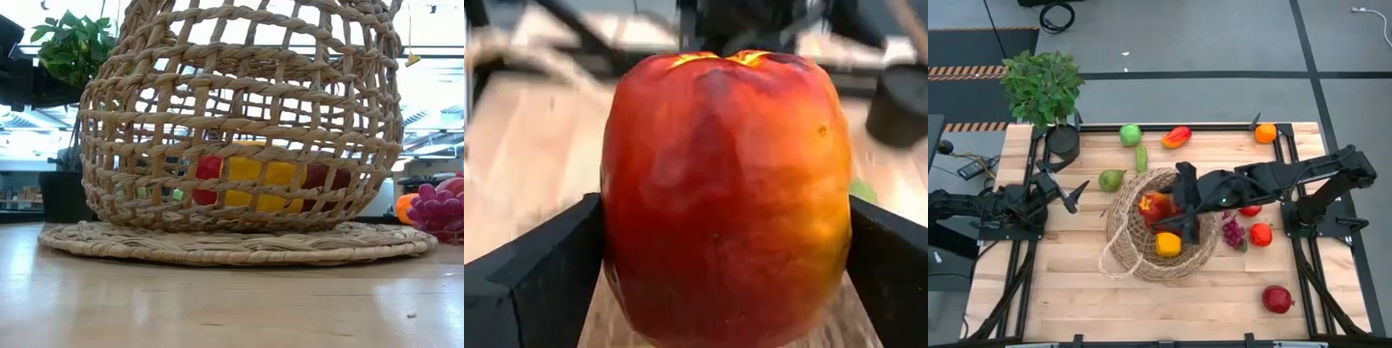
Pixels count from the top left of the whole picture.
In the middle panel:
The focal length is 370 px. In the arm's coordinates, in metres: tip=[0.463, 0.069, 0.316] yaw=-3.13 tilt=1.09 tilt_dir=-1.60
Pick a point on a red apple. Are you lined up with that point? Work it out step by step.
Red apple: pixel (725, 184)
Where the gripper would land, going straight down: (725, 207)
Gap right in the picture ≈ -0.005 m
Gap up in the picture ≈ -0.015 m (measured parallel to the ground, though from here the point appears above the landing spot)
Picture right, in the arm's axes = (cos(yaw), sin(yaw)) = (cos(-3.13), sin(-3.13)) = (-1.000, -0.012)
Picture up, in the arm's axes = (-sin(yaw), cos(yaw)) = (0.012, -1.000)
Move = gap right · picture right + gap up · picture up = -0.005 · (-1.000, -0.012) + (-0.015) · (0.012, -1.000) = (0.005, 0.015) m
Target = tip + move = (0.463, 0.069) + (0.005, 0.015) = (0.468, 0.084) m
Length of the move = √(0.005² + 0.015²) = 0.016 m
Lined up (within 0.02 m)? 0.016 < 0.02, so yes
